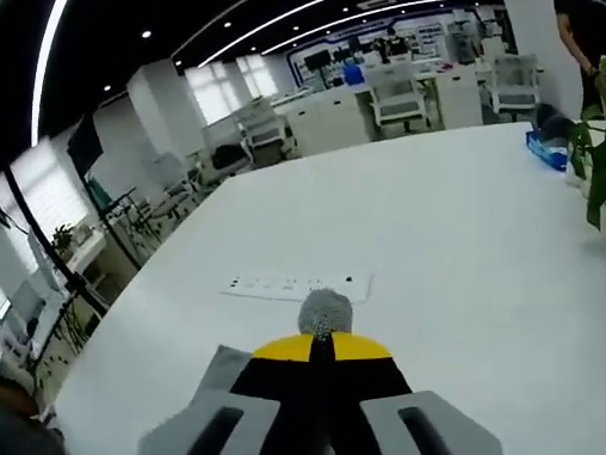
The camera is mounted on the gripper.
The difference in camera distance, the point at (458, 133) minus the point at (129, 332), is 15.9 cm.
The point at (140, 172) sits 413.8 cm from the camera.
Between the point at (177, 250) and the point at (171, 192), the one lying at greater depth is the point at (171, 192).
